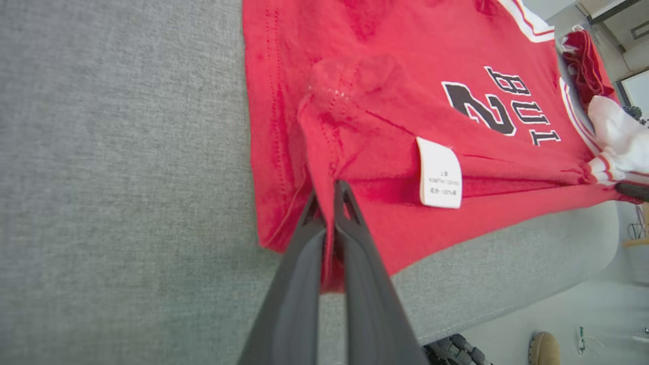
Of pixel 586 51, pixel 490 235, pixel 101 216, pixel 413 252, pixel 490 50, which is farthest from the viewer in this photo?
pixel 586 51

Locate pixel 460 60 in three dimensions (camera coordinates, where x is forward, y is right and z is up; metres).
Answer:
(0.211, 0.119, 0.100)

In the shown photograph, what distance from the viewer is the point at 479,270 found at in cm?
19.2

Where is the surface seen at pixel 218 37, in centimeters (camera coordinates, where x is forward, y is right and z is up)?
(12.0, -5.2, 6.8)

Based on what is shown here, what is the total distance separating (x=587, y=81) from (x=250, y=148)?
0.540 m

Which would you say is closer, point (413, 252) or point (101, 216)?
point (101, 216)

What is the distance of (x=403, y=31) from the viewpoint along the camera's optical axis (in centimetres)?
18.4

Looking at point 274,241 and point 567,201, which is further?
point 567,201

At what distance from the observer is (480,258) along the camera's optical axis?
19.4cm

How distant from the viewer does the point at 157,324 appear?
0.318ft

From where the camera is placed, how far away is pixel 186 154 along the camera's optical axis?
107 millimetres

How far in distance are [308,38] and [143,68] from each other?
84 millimetres

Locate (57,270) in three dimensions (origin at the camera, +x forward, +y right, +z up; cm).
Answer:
(8.4, -9.8, -3.5)

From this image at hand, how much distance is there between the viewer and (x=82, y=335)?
0.085 metres

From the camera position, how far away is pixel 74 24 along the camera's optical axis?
3.69 inches

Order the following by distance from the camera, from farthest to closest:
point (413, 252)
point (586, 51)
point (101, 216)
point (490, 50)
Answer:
point (586, 51) → point (490, 50) → point (413, 252) → point (101, 216)

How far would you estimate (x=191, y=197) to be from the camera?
0.348 feet

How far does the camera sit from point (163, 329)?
9.8 centimetres

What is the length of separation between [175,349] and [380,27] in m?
0.217

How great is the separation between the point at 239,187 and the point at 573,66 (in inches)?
23.28

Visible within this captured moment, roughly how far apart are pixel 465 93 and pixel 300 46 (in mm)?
139

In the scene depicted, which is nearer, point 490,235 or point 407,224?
point 407,224

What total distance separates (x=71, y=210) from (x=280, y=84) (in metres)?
0.103
